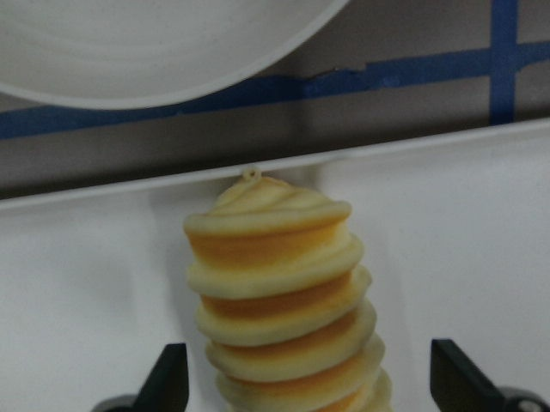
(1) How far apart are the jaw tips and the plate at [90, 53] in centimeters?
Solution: The gap from the gripper tips to the plate at [90, 53] is around 13.4 centimetres.
